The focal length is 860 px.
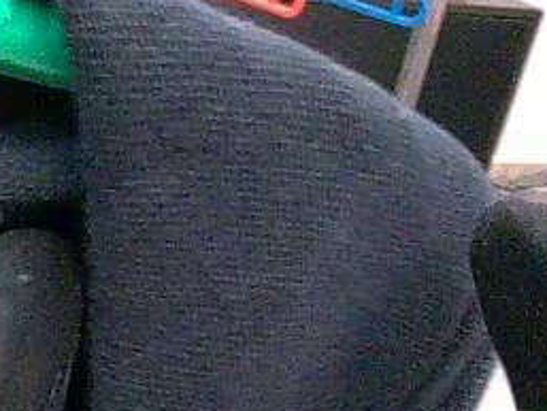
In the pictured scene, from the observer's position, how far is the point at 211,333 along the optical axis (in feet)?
0.33

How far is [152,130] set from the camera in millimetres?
92

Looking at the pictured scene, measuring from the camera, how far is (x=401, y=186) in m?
0.12

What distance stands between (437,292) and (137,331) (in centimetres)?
4.8

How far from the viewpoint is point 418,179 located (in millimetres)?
118

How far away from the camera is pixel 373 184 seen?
0.11 metres

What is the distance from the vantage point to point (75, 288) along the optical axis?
0.289 ft

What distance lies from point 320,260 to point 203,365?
20mm

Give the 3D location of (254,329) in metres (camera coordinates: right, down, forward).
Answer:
(-0.002, 0.015, 0.103)

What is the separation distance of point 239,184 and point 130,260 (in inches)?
0.60

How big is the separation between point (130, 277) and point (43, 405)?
21 millimetres

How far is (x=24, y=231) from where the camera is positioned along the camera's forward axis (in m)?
0.09

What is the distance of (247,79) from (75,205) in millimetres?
24

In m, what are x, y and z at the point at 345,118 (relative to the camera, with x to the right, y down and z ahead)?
(0.009, -0.011, 0.108)

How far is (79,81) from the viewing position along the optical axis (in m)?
0.09

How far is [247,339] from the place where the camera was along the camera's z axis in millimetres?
103

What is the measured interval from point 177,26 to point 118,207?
2.0cm

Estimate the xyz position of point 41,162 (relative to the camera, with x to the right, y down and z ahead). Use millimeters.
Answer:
(-24, -4, 89)
